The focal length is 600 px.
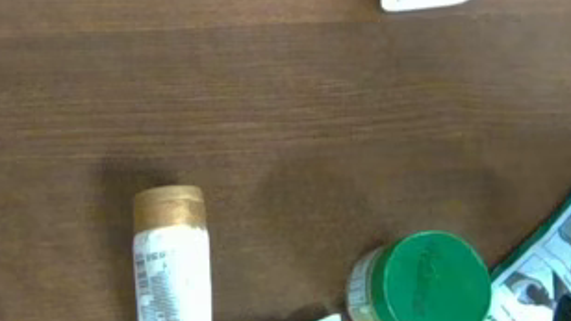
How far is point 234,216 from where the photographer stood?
436mm

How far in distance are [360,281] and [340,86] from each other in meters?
0.160

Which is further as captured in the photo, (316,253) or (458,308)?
(316,253)

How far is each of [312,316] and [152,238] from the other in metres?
0.126

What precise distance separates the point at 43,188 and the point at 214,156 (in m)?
0.123

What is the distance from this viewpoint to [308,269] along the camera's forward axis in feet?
1.425

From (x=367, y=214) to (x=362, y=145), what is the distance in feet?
0.176

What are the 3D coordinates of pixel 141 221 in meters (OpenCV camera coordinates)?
(-0.092, 0.039, 0.386)

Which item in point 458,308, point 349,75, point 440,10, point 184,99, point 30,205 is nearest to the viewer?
point 458,308

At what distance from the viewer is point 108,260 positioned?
412 millimetres

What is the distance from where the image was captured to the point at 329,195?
1.487 feet

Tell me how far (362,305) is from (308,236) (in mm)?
69

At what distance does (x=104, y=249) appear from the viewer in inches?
16.29

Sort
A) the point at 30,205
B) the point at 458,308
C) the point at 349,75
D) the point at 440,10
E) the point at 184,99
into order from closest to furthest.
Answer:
the point at 458,308
the point at 30,205
the point at 184,99
the point at 349,75
the point at 440,10

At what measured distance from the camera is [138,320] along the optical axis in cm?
40.5

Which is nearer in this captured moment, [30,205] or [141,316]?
[141,316]

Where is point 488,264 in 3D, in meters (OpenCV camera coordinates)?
(0.150, 0.076, 0.459)

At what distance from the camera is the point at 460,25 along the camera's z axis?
1.698 feet

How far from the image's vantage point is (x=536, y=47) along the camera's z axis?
524 mm

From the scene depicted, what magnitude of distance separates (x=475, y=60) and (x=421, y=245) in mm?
213

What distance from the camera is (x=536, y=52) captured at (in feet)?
1.714

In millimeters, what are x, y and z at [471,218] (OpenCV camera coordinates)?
(141, 43, 467)

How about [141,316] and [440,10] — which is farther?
[440,10]
